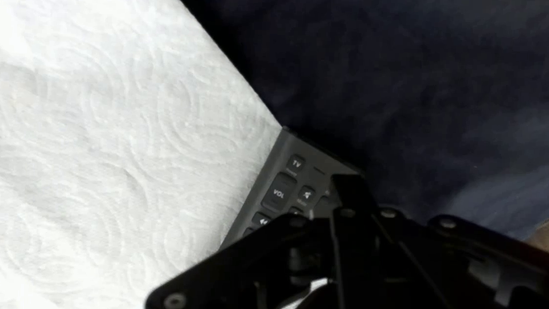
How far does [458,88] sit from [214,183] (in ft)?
0.515

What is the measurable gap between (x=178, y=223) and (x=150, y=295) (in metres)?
0.111

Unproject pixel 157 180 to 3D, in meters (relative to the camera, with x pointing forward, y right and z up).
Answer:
(0.191, -0.062, -0.014)

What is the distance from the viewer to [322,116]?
20.8cm

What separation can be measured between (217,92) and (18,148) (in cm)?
10.0

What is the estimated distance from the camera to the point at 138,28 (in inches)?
7.11

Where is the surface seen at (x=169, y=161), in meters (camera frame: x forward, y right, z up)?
(0.191, -0.056, -0.004)

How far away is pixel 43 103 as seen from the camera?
0.578 feet

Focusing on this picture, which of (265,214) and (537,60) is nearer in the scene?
(265,214)

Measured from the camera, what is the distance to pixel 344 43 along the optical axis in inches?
8.01

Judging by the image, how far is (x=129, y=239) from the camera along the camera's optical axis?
0.190 meters

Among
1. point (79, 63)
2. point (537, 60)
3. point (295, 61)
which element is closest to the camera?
point (79, 63)

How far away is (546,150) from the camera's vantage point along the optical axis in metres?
0.241

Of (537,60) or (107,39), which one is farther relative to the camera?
(537,60)

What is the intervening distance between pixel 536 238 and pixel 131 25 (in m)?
0.702

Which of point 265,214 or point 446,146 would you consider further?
point 446,146

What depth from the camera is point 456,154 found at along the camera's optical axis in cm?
22.1

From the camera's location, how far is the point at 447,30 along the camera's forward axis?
210 mm

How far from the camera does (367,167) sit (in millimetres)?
214

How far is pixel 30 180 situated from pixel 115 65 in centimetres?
7.0

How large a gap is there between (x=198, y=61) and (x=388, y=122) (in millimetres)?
115

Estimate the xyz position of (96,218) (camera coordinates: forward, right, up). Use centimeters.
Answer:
(18.5, -9.1, -3.3)

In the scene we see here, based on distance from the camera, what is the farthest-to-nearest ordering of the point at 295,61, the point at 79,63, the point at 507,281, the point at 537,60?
1. the point at 537,60
2. the point at 295,61
3. the point at 79,63
4. the point at 507,281
